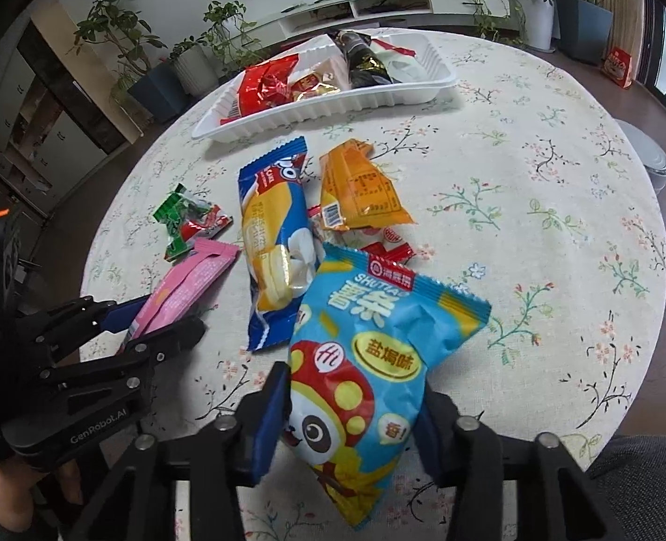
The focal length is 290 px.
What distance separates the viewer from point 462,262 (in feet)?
0.467

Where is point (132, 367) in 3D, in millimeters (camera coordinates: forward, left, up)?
(112, 101, -45)

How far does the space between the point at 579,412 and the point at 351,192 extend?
0.155 m

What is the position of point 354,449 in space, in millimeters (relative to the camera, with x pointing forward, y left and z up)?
(81, -7, -59)

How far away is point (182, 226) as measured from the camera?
7.97 inches

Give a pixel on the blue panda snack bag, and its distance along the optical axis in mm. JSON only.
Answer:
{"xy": [367, 360], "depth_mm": 91}

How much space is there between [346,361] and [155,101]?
2.718 m

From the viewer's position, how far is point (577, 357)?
95mm

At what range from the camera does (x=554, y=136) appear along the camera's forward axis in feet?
0.547

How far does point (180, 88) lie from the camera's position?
6.073ft

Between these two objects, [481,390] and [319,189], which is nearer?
[481,390]

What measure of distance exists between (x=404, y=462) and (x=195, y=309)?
0.160 meters

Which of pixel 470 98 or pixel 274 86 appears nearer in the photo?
pixel 470 98

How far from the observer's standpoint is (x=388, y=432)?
0.081 m

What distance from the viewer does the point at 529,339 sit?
0.360ft

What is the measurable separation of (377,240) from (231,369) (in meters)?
0.109

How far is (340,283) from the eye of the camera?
4.59 inches
